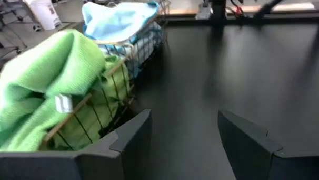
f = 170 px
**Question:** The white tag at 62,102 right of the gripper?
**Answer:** no

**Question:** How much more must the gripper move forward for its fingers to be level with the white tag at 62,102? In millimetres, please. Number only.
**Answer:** 88

